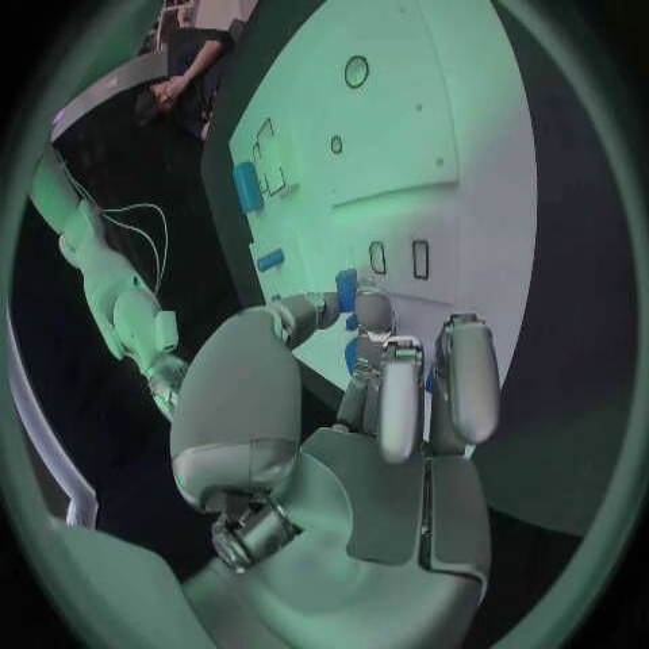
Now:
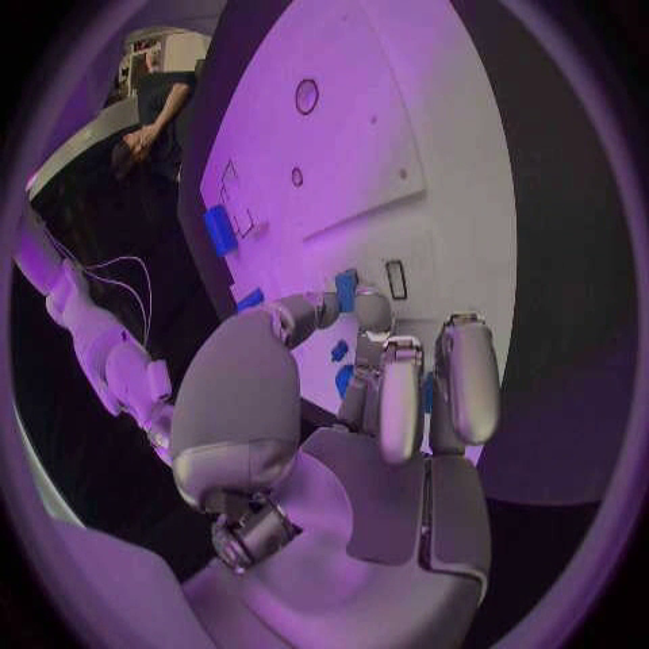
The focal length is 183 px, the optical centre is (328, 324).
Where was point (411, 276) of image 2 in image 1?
[434, 259]
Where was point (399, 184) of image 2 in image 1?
[435, 171]
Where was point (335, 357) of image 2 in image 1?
[349, 327]
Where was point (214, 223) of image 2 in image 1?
[241, 179]
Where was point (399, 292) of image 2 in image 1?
[421, 272]
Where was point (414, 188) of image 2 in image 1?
[448, 177]
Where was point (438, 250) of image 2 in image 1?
[463, 240]
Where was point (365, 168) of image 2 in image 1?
[405, 149]
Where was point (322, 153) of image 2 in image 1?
[364, 127]
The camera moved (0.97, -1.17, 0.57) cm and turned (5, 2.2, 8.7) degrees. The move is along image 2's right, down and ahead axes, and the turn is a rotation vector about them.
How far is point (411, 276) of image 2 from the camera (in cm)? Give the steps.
In image 1: (434, 259)
Lens distortion: too large to triangulate
Depth by eye ≈ 11.3 cm
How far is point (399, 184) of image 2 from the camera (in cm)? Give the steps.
In image 1: (435, 171)
Lens distortion: too large to triangulate
Depth by eye ≈ 9.0 cm
